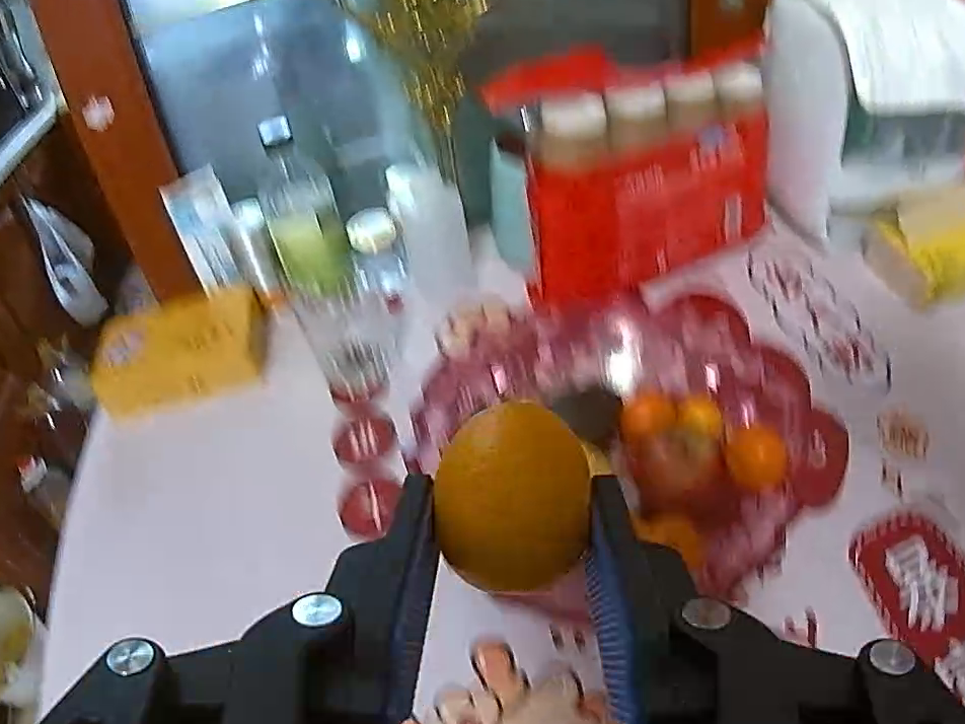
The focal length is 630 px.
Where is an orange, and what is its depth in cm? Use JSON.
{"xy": [512, 508], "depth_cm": 10.5}
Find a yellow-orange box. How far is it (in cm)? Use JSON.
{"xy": [179, 349], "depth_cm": 54.7}
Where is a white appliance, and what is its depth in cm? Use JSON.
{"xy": [879, 96], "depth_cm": 46.1}
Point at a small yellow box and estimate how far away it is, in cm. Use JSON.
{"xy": [935, 249], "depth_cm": 53.1}
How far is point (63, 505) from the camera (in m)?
1.183
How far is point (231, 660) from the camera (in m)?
0.070
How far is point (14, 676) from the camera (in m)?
0.875
